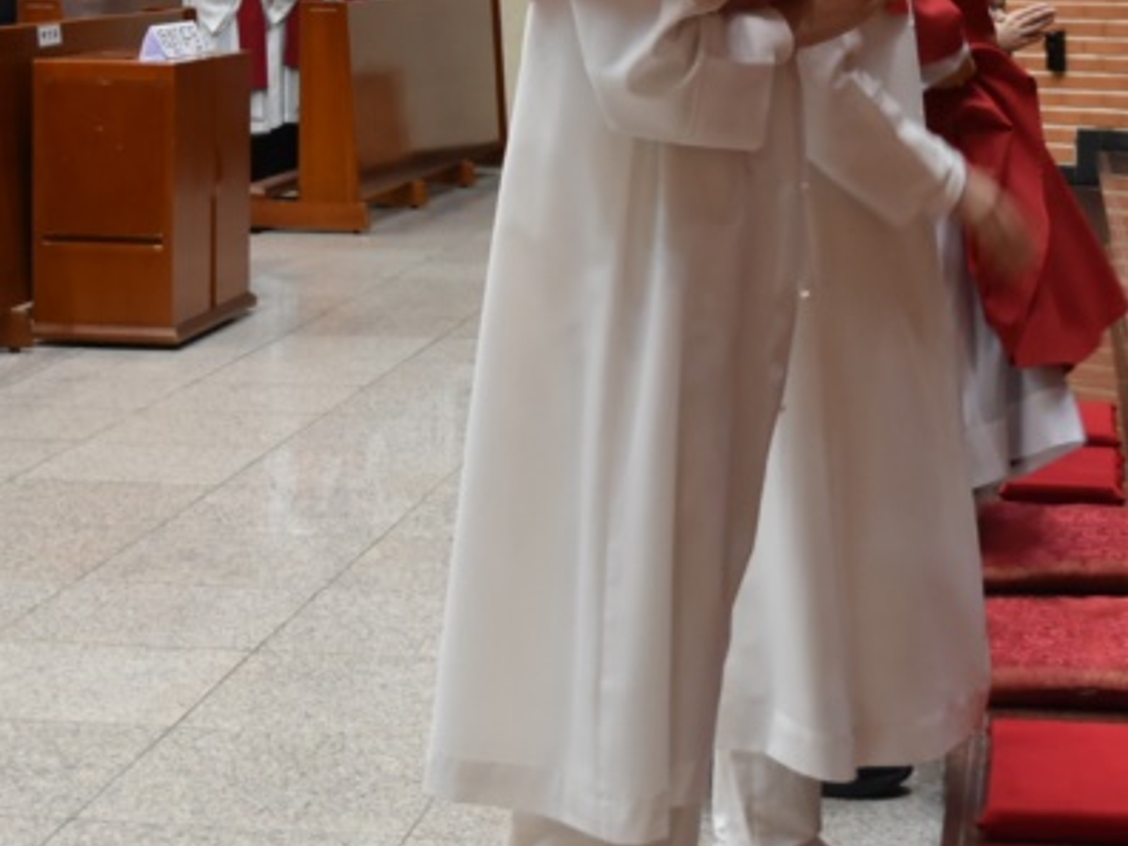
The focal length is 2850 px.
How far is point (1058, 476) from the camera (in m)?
5.063
